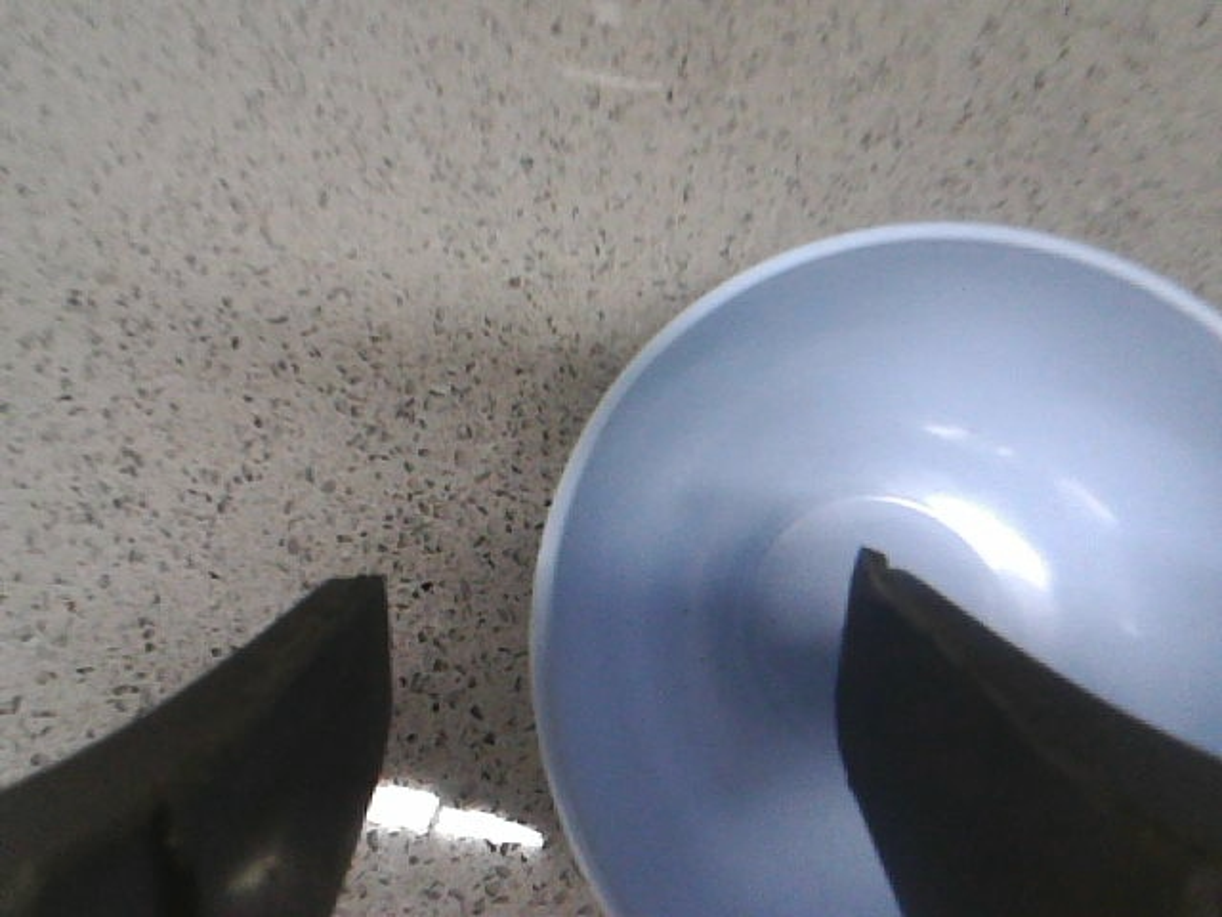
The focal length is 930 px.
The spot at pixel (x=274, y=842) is 0.113 m above the countertop.
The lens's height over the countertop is 0.200 m.
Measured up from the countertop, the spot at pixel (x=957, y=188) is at 0.000 m.
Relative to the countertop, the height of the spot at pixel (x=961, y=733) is 0.110 m.
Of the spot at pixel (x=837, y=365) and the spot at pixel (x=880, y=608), the spot at pixel (x=880, y=608) is higher.
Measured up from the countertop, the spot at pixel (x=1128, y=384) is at 0.038 m.
